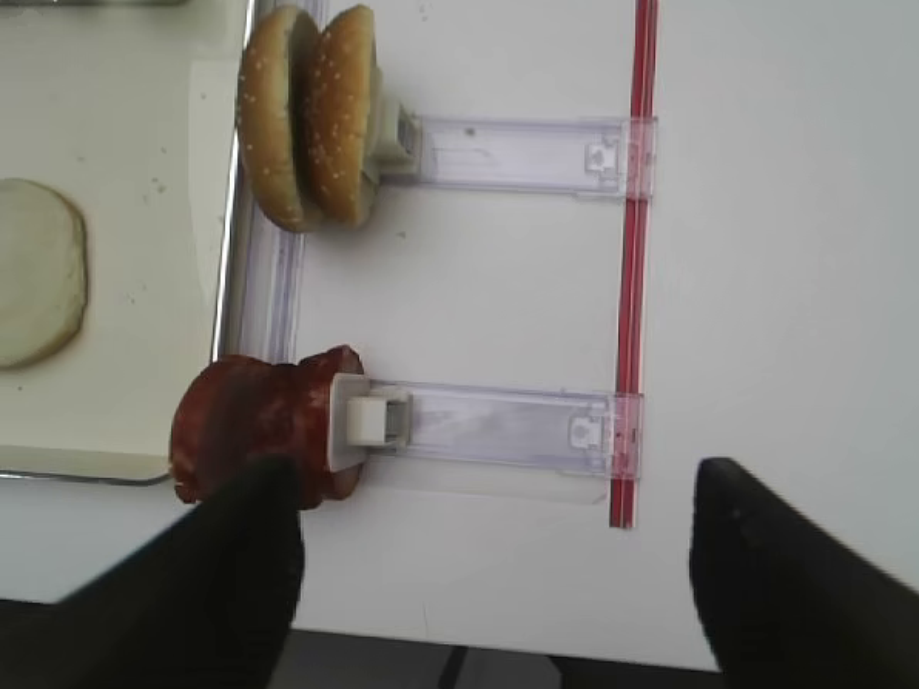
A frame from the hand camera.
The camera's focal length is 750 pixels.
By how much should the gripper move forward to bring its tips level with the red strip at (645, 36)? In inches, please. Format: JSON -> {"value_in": 11.2}
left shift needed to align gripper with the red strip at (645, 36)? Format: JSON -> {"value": false}
